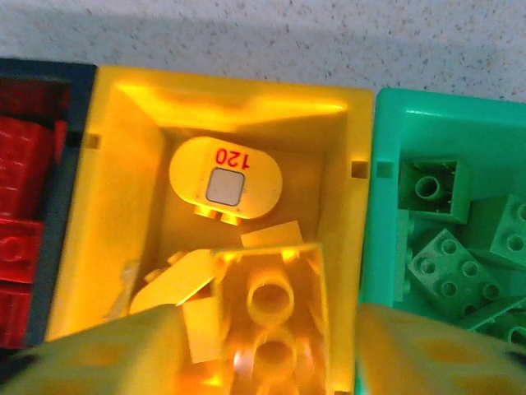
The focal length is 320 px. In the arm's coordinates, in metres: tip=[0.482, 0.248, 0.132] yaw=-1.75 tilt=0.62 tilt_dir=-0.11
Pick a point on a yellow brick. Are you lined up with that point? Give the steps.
Yellow brick: at (271, 305)
Where the gripper would land if lowered straight down: (272, 305)
Gap right in the image ≈ -0.001 m
Gap up in the image ≈ 0.000 m
Image right, in the arm's axes = (cos(yaw), sin(yaw)) = (cos(-1.75), sin(-1.75)) = (-0.178, -0.984)
Image up, in the arm's axes = (-sin(yaw), cos(yaw)) = (0.984, -0.178)
Move = gap right * image right + gap up * image up = -0.001 * (-0.178, -0.984) + 0.000 * (0.984, -0.178) = (0.000, 0.001) m
Goal = tip + move = (0.482, 0.248) + (0.000, 0.001) = (0.482, 0.249) m
Distance to move = sqrt(0.000^2 + 0.001^2) = 0.001 m
Lined up (within 0.02 m)? 0.001 < 0.02, so yes
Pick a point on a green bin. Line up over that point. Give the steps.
Green bin: at (385, 223)
Where the gripper would land if lowered straight down: (272, 305)
Gap right in the image ≈ 0.044 m
Gap up in the image ≈ 0.030 m
Image right, in the arm's axes = (cos(yaw), sin(yaw)) = (cos(-1.75), sin(-1.75)) = (-0.178, -0.984)
Image up, in the arm's axes = (-sin(yaw), cos(yaw)) = (0.984, -0.178)
Move = gap right * image right + gap up * image up = 0.044 * (-0.178, -0.984) + 0.030 * (0.984, -0.178) = (0.022, -0.049) m
Goal = tip + move = (0.482, 0.248) + (0.022, -0.049) = (0.504, 0.199) m
Distance to move = sqrt(0.022^2 + (-0.049)^2) = 0.054 m
Lined up already (within 0.02 m)? 0.054 >= 0.02, so no
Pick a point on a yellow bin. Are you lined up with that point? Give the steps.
Yellow bin: at (116, 189)
Where the gripper would land if lowered straight down: (272, 305)
Gap right in the image ≈ -0.072 m
Gap up in the image ≈ 0.049 m
Image right, in the arm's axes = (cos(yaw), sin(yaw)) = (cos(-1.75), sin(-1.75)) = (-0.178, -0.984)
Image up, in the arm's axes = (-sin(yaw), cos(yaw)) = (0.984, -0.178)
Move = gap right * image right + gap up * image up = -0.072 * (-0.178, -0.984) + 0.049 * (0.984, -0.178) = (0.061, 0.062) m
Goal = tip + move = (0.482, 0.248) + (0.061, 0.062) = (0.543, 0.310) m
Distance to move = sqrt(0.061^2 + 0.062^2) = 0.087 m
Lined up (within 0.02 m)? 0.087 >= 0.02, so no
